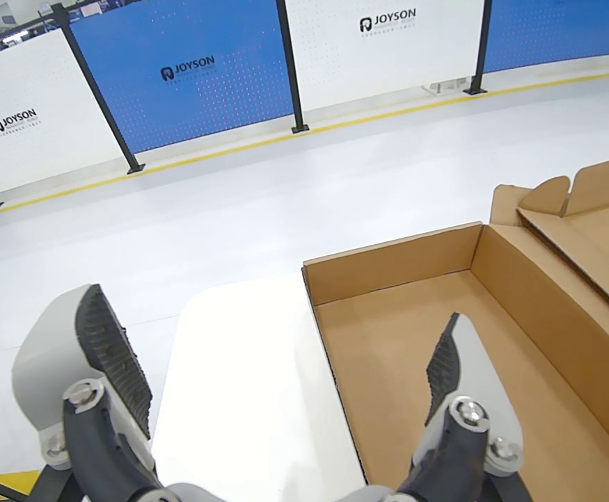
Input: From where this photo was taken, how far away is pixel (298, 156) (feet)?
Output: About 8.3 feet
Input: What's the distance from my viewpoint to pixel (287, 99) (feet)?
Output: About 9.2 feet
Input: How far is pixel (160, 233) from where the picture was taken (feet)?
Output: About 6.6 feet
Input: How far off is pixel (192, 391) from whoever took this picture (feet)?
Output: About 1.1 feet
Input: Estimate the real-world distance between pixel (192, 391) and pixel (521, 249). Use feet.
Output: About 1.2 feet
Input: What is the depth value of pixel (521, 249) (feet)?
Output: About 1.1 feet
